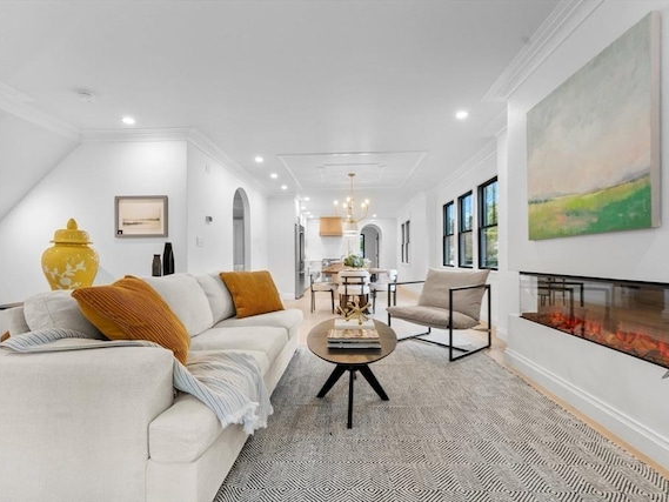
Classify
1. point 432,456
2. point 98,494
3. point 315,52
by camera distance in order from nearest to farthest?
point 98,494
point 432,456
point 315,52

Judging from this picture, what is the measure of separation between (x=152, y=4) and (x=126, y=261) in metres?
3.12

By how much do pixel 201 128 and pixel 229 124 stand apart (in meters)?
0.42

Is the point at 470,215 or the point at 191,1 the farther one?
the point at 470,215

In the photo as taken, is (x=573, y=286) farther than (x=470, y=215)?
No

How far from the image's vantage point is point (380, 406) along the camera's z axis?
2381 mm

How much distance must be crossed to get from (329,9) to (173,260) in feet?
10.6

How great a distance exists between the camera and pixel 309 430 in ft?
6.71

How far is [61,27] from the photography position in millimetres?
2341

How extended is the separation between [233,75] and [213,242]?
106 inches

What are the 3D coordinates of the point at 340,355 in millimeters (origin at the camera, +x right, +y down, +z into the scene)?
(35, 634, 2147)

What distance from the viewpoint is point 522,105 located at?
3021mm

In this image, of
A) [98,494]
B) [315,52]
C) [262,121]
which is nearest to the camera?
[98,494]

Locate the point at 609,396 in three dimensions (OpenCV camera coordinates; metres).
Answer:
(1.59, 0.84, 2.06)

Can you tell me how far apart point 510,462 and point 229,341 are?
1.75 metres

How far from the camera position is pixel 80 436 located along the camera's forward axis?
1253 millimetres

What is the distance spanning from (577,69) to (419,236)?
23.0 ft

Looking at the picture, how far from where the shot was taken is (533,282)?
290cm

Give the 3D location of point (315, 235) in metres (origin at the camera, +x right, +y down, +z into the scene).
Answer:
(-0.74, -0.60, 13.87)

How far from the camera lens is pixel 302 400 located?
2.47m

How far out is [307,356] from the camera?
349 centimetres

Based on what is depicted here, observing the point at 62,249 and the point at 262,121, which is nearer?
the point at 62,249

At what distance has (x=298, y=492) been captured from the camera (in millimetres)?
1534
